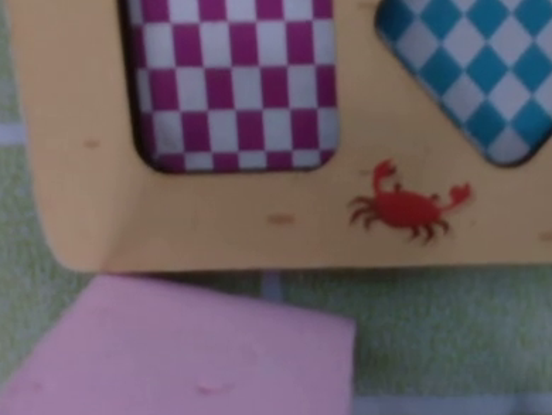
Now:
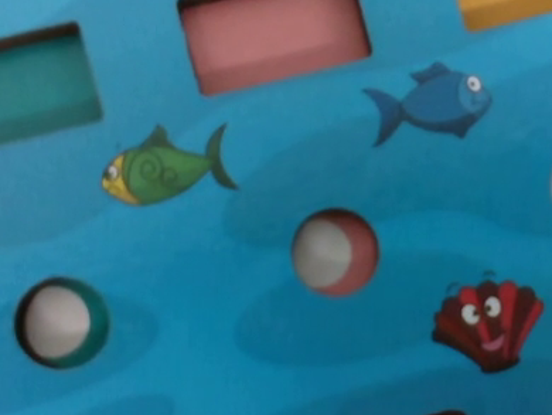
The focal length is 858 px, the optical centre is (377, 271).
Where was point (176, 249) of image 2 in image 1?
out of view
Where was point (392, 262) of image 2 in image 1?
out of view
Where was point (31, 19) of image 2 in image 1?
out of view
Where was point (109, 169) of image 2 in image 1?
out of view
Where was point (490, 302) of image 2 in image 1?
out of view
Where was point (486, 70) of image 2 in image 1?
out of view
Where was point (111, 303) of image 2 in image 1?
out of view
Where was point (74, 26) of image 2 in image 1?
out of view
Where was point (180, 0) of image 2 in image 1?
out of view
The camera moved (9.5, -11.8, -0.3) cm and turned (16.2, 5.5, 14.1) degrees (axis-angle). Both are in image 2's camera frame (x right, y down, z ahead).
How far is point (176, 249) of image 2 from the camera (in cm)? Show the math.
Match in image 1: out of view, so can't triangulate
Estimated depth ≈ 11.9 cm
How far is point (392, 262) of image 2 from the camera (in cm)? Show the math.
Match in image 1: out of view, so can't triangulate
Estimated depth ≈ 12.2 cm
